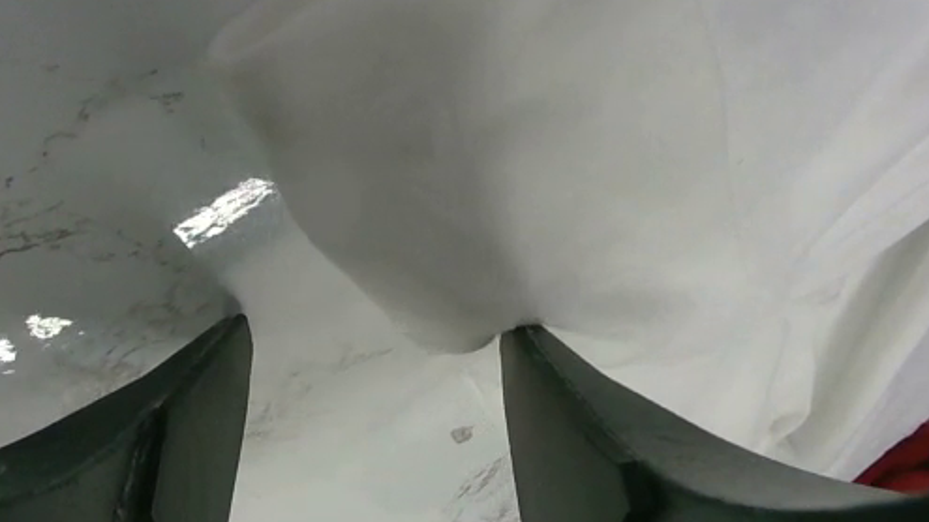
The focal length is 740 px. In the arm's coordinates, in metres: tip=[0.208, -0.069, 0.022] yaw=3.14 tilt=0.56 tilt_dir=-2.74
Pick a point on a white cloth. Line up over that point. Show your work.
White cloth: pixel (640, 106)
Where the gripper would land: (335, 293)
Error right in the picture ≈ 0.072 m
Error up in the picture ≈ 0.030 m
Picture right, in the arm's axes = (cos(yaw), sin(yaw)) = (cos(3.14), sin(3.14)) = (-1.000, 0.002)
Picture up, in the arm's axes = (-sin(yaw), cos(yaw)) = (-0.002, -1.000)
Move = error right * picture right + error up * picture up = 0.072 * (-1.000, 0.002) + 0.030 * (-0.002, -1.000) = (-0.072, -0.030) m
New position = tip + move = (0.208, -0.069) + (-0.072, -0.030) = (0.136, -0.099) m
Distance to move = sqrt((-0.072)^2 + (-0.030)^2) = 0.078 m
Already lined up (within 0.02 m)? 0.078 >= 0.02, so no
